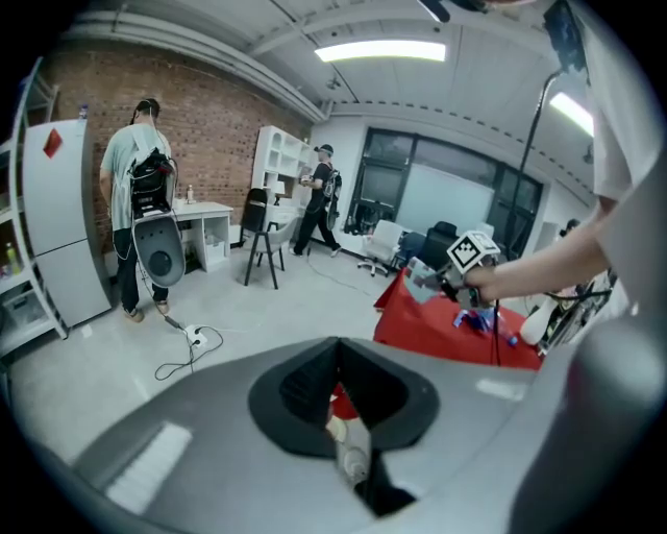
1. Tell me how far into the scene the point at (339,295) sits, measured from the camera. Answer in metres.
That's 1.82m.
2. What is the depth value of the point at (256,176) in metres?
The camera is 2.08m from the point at (256,176).
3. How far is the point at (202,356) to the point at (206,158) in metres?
Roughly 2.16m.
